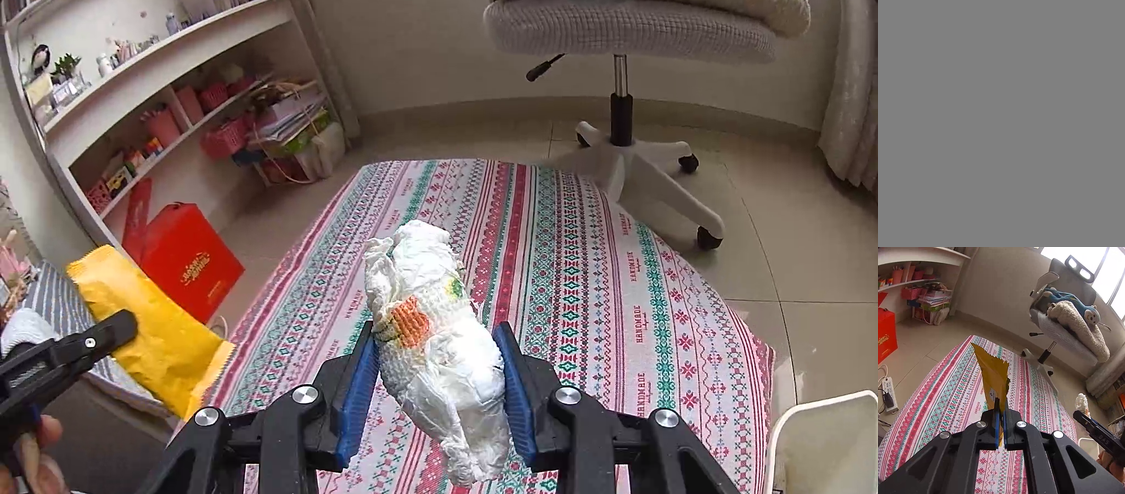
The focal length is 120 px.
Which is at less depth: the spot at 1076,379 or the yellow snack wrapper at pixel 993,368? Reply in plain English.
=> In the comparison between the spot at 1076,379 and the yellow snack wrapper at pixel 993,368, the closer to the camera is the yellow snack wrapper at pixel 993,368.
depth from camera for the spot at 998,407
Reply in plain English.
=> The photo places the spot at 998,407 at a depth of 9.3 centimeters.
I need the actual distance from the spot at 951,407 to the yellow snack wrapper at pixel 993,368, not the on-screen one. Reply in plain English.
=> The distance separating the spot at 951,407 and the yellow snack wrapper at pixel 993,368 is roughly 25.6 centimeters.
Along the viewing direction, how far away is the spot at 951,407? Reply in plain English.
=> The z-distance from the camera to the spot at 951,407 is 29.2 centimeters.
